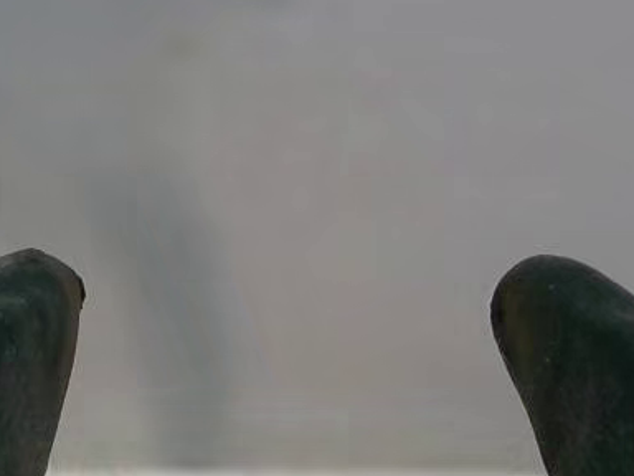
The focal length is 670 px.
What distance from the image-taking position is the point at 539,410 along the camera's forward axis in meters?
0.093

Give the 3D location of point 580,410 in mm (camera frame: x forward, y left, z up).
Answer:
(82, -31, -20)

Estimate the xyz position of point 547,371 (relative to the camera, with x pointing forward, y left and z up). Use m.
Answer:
(0.090, -0.030, -0.017)

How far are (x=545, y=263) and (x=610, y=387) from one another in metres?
0.025

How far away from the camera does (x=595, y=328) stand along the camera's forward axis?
0.263 feet

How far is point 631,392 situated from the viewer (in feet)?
0.237

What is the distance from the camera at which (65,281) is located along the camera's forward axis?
9.3 cm

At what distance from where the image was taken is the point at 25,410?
2.85 inches

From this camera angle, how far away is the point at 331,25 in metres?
0.495

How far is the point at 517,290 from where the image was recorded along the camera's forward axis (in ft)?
0.325

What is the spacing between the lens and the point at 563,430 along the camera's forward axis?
8.6 cm

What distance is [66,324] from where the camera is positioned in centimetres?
9.0

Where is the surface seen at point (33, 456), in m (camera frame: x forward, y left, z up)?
(0.078, 0.035, -0.027)

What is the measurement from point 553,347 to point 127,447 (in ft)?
2.601
